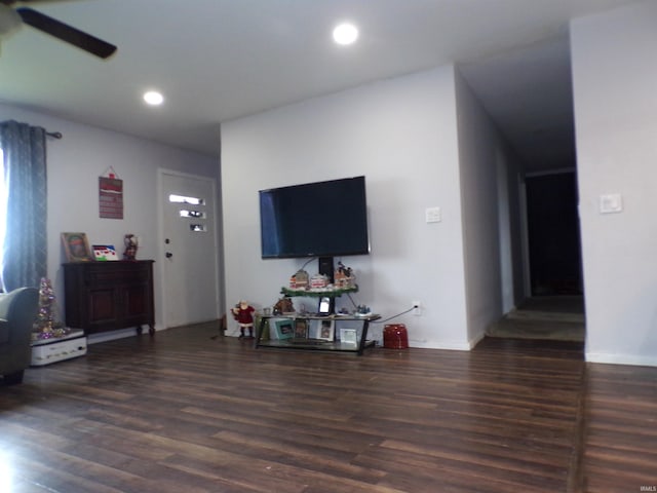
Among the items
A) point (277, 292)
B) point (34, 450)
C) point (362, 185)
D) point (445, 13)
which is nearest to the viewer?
point (34, 450)

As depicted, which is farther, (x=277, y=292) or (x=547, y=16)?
(x=277, y=292)

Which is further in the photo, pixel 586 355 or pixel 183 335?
pixel 183 335

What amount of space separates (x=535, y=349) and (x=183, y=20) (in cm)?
352

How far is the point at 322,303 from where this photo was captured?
12.5 ft

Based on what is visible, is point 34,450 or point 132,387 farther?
point 132,387

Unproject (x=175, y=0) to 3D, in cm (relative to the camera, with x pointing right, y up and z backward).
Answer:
(-91, 146, -247)

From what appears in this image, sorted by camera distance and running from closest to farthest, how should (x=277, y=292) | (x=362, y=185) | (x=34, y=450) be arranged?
(x=34, y=450), (x=362, y=185), (x=277, y=292)

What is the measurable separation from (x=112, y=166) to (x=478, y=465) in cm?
490

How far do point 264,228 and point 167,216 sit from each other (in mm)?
2006

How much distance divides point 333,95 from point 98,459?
344cm

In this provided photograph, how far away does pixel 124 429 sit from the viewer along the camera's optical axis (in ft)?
6.68

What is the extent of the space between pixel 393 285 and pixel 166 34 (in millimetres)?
2619

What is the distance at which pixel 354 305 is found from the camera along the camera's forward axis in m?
3.90

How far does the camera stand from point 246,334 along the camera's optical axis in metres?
4.49

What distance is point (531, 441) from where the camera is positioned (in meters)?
1.71

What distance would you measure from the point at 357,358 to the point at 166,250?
3.30 m

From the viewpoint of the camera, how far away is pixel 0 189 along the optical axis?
391cm

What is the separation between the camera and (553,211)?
24.3ft

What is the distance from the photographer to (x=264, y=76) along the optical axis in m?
3.58

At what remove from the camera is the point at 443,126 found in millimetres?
3520

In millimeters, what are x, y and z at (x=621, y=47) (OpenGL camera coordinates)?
(1980, 1342, -2814)

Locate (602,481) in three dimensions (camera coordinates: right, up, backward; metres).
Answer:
(0.92, -0.79, -1.40)
